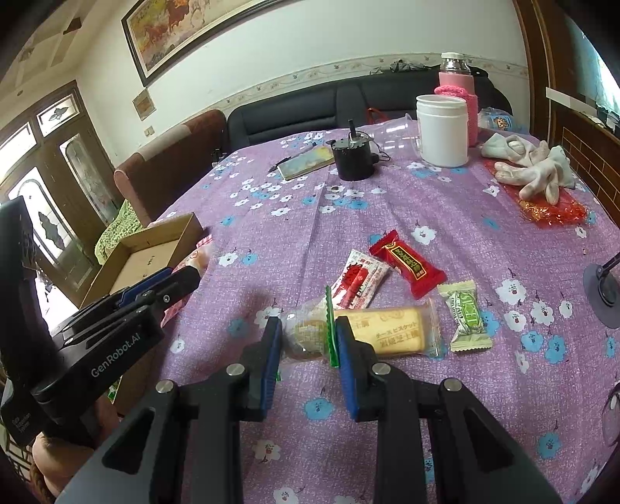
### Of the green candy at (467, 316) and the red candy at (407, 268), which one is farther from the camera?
the red candy

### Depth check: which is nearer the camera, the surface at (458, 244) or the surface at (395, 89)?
the surface at (458, 244)

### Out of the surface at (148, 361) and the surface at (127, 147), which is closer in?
the surface at (148, 361)

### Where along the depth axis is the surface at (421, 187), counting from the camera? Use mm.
about 271 mm

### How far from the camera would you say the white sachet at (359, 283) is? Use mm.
about 195 mm

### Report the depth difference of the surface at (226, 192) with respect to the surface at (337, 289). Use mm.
about 257 mm

